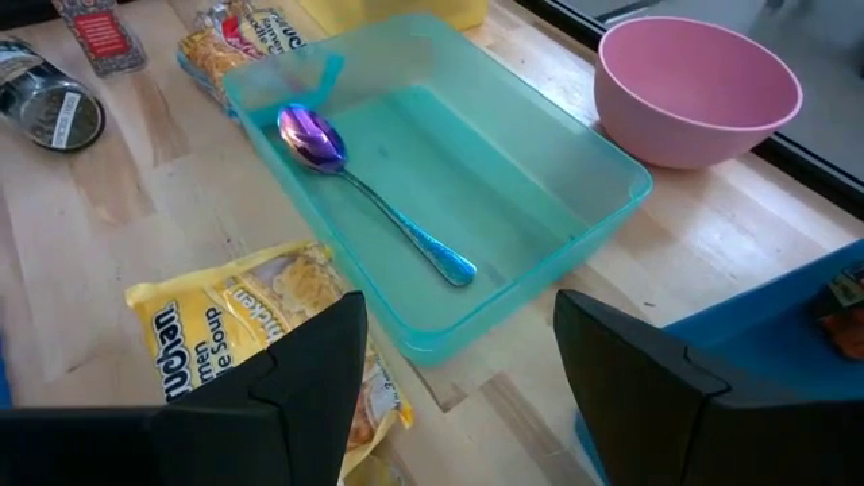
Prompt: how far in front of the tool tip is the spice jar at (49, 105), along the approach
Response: about 24.0 cm

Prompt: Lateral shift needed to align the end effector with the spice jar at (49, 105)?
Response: 29.2 cm left

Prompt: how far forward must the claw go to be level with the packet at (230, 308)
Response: about 11.0 cm

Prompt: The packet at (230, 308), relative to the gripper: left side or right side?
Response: left

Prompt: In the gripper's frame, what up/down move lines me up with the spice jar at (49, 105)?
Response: 3.5 cm up

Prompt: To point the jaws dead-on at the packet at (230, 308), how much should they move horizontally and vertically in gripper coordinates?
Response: 11.7 cm left and 6.1 cm down

